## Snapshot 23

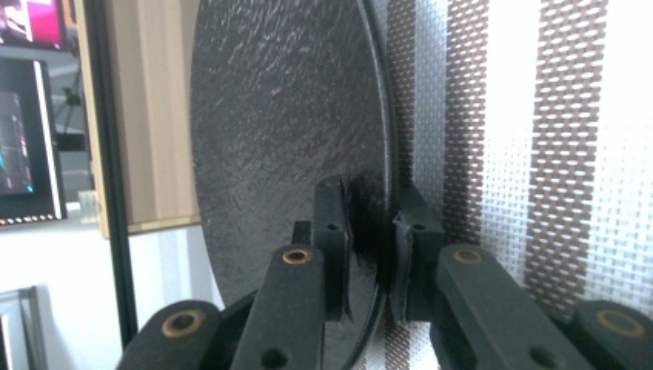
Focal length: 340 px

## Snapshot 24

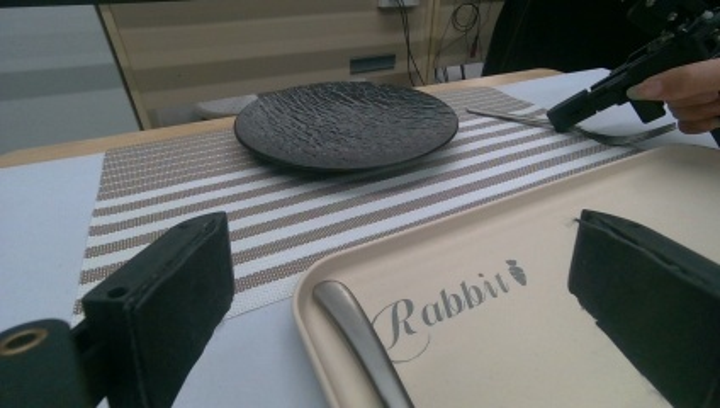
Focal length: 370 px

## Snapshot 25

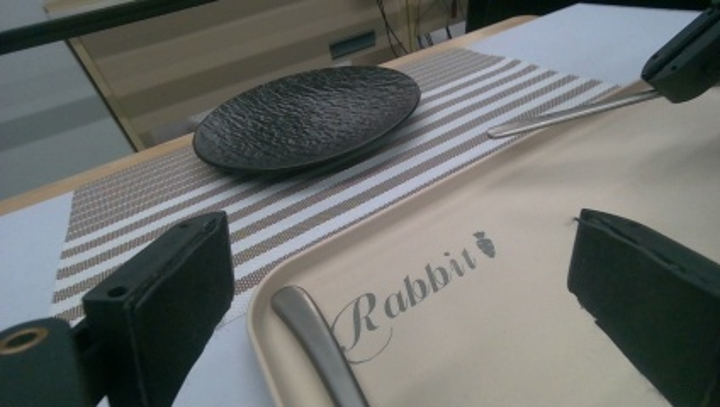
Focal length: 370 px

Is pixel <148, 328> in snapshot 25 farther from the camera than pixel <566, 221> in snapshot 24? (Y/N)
N
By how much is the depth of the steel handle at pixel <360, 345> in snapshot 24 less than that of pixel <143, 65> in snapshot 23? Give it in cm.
92.2cm
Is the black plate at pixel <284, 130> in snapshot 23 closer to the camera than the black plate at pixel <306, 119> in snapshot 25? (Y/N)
Y
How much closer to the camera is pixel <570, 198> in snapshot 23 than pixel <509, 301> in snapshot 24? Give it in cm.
12.6cm
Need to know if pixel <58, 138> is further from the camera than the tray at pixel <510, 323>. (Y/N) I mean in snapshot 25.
Y
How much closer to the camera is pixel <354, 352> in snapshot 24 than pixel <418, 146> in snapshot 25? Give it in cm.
12.8cm
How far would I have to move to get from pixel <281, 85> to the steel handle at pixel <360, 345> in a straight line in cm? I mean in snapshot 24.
around 141.9cm
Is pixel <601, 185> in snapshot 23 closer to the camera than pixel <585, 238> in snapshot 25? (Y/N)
Y
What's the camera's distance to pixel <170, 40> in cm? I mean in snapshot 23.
around 112.6cm
